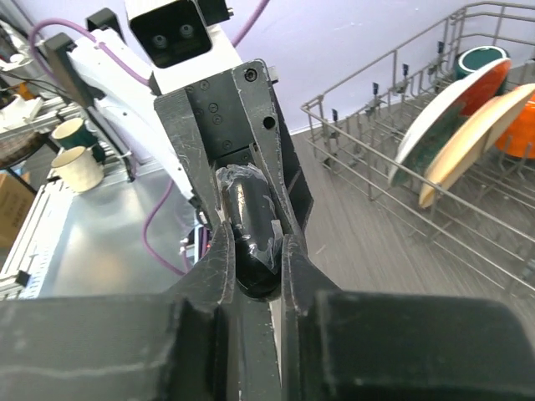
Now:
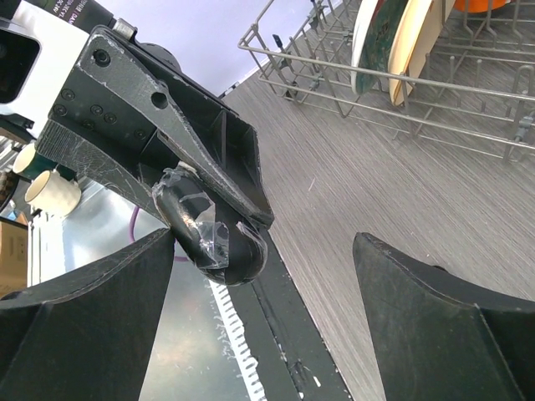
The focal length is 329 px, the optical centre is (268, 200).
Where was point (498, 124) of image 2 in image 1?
[506, 257]
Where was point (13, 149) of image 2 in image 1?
[57, 116]
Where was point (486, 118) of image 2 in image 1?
[497, 247]
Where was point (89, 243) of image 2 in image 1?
[90, 226]
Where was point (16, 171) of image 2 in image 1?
[54, 136]
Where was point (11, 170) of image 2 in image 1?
[46, 133]
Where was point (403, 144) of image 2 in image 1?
[415, 243]
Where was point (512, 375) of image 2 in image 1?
on the gripper
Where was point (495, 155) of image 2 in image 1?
[497, 284]
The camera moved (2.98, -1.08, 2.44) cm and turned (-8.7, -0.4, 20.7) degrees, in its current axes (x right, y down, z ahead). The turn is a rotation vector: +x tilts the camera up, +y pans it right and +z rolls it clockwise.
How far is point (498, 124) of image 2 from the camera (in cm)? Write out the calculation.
Match in image 1: (506, 257)
Lens distortion: small
Without the rotation = (506, 257) rotated by (8.7, 0.4, -20.7) degrees = (507, 119)
Shift in x = 507 − 498 = 9 px, too small to triangulate
Depth ≈ 42.3 cm
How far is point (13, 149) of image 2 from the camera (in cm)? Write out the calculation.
Match in image 1: (57, 116)
Lens distortion: small
Without the rotation = (57, 116) rotated by (8.7, 0.4, -20.7) degrees = (28, 146)
Shift in x = 28 − 13 = 15 px
Pixels from centre = 28 − 268 = -240 px
Depth = (focal length × move right − pixels from centre × move ahead) / shift = (329 × 2.98 − (-240) × 2.44) / 15 = (980.42 − (-585.6)) / 15 = 1566.02 / 15 = 104.4 cm
